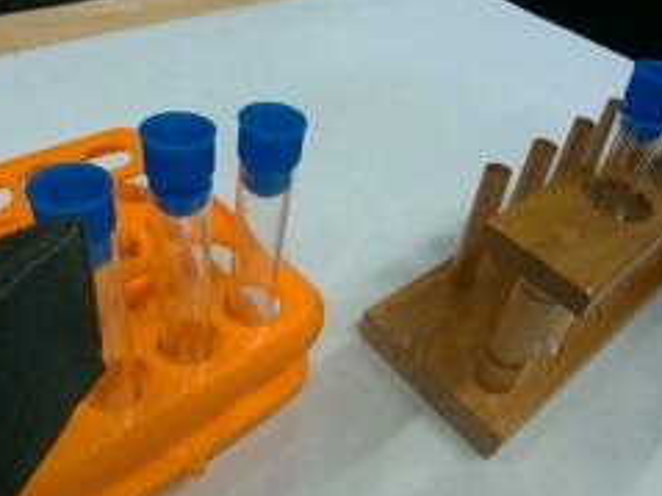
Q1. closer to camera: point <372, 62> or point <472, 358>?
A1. Point <472, 358>

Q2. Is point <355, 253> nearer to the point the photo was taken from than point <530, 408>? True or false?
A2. False

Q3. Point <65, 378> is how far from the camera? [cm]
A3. 8.0 centimeters

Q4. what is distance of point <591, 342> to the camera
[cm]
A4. 23.9 centimeters

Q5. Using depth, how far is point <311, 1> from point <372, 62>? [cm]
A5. 10.5 centimeters

